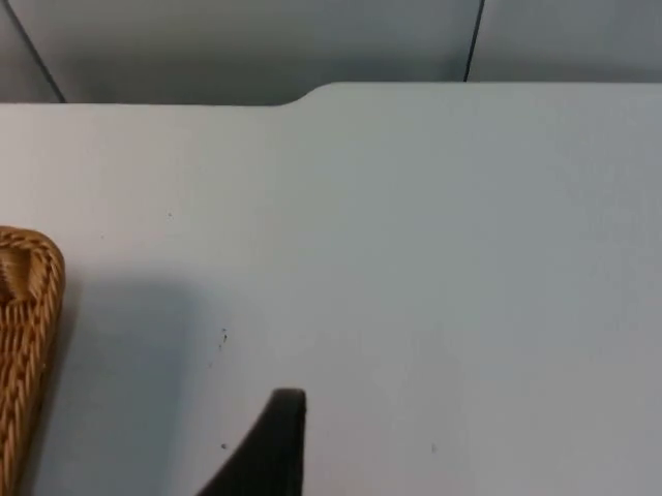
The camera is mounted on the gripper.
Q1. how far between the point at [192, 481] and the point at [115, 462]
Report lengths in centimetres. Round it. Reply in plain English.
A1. The Euclidean distance from the point at [192, 481] to the point at [115, 462] measures 5 centimetres.

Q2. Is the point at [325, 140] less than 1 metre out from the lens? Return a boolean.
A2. true

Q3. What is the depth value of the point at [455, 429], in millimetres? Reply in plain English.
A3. Relative to the camera, the point at [455, 429] sits at a depth of 421 millimetres.

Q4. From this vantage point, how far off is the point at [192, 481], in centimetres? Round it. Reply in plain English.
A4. The point at [192, 481] lies at roughly 41 centimetres from the camera.

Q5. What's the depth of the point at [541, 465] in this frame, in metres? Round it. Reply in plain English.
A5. From the lens, the point at [541, 465] is about 0.41 metres away.

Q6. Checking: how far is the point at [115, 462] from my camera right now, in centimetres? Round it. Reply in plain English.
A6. In camera coordinates, the point at [115, 462] has a depth of 42 centimetres.

